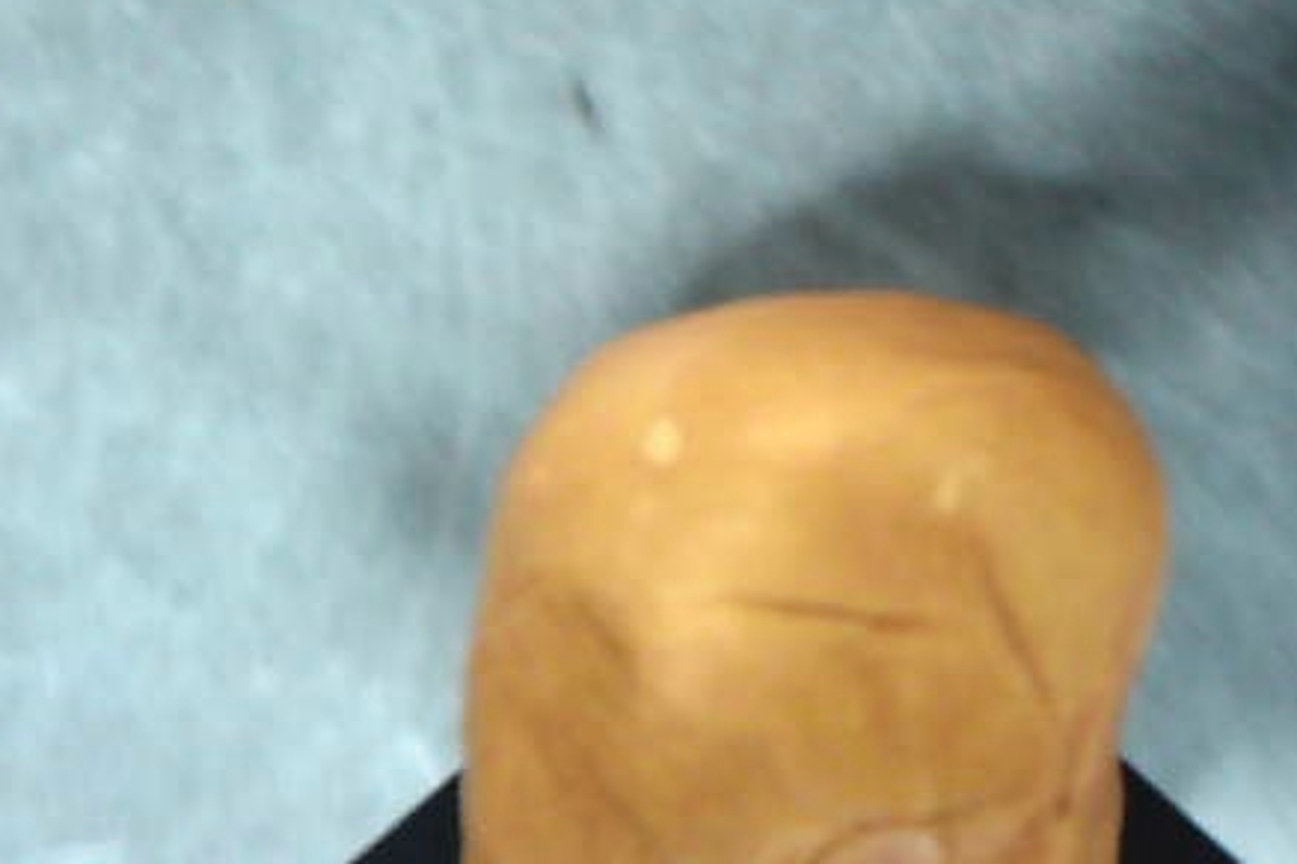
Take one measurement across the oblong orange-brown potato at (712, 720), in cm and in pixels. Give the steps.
True size ≈ 4.2 cm
Edge pixels: (467, 720), (1120, 720)
Size in pixels = 1120 - 467 = 653 px
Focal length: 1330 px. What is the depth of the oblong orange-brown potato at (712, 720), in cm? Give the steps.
Distance from the camera = focal length * true size / size in pixels = 1330 * 4.2 / 653 = 8.6 cm
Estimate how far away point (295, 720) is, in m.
0.14
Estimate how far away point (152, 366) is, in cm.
12.6
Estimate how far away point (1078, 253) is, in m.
0.11
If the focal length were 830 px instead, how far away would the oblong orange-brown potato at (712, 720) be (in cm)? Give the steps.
Distance from the camera = focal length * true size / size in pixels = 830 * 4.2 / 653 = 5.3 cm
